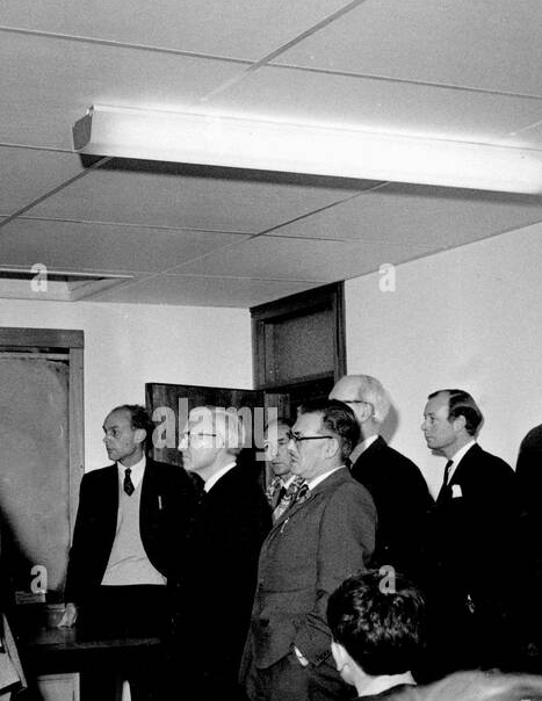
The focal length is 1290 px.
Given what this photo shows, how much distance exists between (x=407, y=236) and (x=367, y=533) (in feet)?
6.68

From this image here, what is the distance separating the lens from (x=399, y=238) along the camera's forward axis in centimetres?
556

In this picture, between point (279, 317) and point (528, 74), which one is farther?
point (279, 317)

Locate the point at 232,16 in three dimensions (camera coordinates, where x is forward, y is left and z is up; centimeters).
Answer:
(316, 9, 79)

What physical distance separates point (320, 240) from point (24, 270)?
1576 millimetres

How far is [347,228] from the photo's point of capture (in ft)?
17.5

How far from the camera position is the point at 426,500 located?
194 inches

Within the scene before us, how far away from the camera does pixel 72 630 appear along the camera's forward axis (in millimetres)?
5209

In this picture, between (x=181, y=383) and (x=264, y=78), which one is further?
(x=181, y=383)

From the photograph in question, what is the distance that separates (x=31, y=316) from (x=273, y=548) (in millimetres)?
3473

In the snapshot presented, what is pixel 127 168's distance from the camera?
4.40m

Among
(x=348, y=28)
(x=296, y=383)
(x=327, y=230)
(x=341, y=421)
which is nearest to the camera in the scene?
(x=348, y=28)

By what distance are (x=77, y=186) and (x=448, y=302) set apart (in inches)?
76.9

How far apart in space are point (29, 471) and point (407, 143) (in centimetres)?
341

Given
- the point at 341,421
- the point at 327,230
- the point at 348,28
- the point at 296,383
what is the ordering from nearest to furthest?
the point at 348,28 → the point at 341,421 → the point at 327,230 → the point at 296,383

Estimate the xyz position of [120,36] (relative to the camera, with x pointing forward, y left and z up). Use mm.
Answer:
(3254, 374, 768)

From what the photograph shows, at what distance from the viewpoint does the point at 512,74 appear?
363 centimetres

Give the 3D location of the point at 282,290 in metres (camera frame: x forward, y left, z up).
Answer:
(6.83, -0.06, 0.31)

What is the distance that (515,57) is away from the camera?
3488mm

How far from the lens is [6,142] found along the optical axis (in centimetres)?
412

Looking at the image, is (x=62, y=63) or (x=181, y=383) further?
(x=181, y=383)

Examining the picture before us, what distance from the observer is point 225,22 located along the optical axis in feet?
10.5

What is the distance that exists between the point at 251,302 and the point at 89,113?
3404mm
